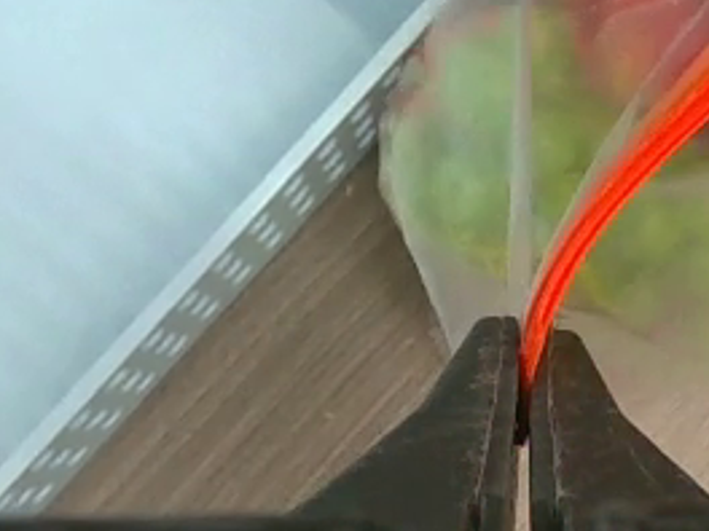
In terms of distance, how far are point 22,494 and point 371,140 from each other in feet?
0.50

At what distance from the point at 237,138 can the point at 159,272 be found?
5.3cm

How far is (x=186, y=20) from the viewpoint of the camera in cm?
38.8

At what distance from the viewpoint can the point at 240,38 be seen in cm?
38.5

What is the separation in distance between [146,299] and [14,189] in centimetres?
6.0

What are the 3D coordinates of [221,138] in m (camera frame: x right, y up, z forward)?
(-0.045, 0.045, 0.379)

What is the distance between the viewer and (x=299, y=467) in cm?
35.9

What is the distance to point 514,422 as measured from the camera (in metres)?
0.11

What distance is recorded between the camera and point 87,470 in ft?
1.20

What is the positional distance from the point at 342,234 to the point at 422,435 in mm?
271

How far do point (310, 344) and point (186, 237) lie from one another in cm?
5.6

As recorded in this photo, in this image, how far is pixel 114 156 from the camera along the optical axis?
38.2 centimetres

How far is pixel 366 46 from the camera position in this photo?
37.9 cm

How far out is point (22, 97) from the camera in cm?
38.8

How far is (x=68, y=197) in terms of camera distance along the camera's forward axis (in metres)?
0.38

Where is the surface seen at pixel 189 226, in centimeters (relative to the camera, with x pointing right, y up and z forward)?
(-5.5, 1.4, 37.5)

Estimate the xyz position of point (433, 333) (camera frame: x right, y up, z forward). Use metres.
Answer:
(0.028, -0.023, 0.362)

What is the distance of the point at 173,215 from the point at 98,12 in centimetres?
8.1
